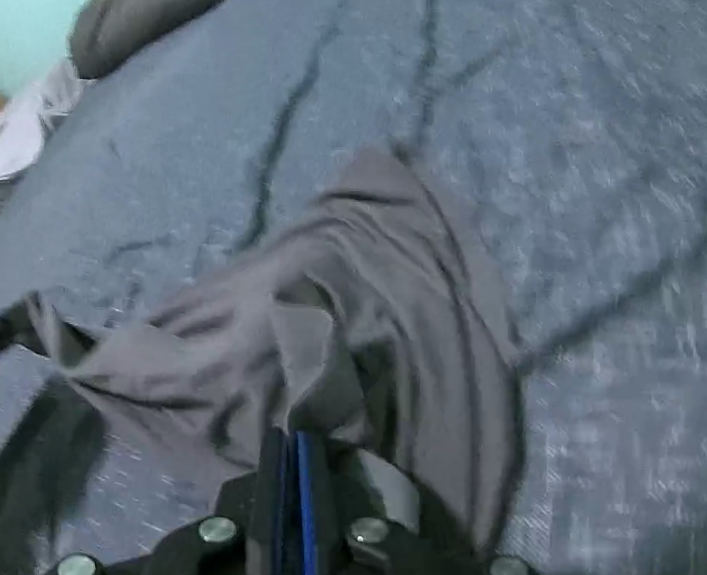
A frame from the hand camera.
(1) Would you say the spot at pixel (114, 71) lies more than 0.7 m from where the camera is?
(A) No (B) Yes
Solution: (B) Yes
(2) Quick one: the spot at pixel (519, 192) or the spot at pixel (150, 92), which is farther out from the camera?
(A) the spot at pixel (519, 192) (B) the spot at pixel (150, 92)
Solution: (B) the spot at pixel (150, 92)
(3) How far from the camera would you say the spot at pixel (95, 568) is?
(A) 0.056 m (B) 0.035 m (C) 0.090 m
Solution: (A) 0.056 m
